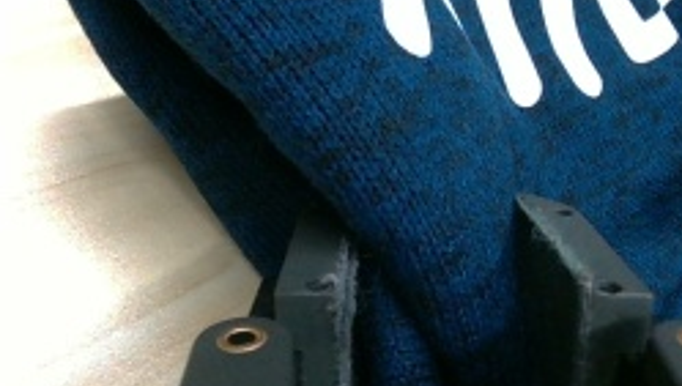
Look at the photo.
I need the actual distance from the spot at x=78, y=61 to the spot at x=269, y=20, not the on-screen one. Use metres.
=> 0.066 meters
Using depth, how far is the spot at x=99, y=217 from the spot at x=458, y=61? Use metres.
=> 0.070 meters
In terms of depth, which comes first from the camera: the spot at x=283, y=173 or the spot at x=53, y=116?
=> The spot at x=283, y=173
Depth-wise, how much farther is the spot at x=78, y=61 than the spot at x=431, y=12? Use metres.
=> 0.036 meters
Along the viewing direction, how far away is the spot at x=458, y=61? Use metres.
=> 0.092 meters
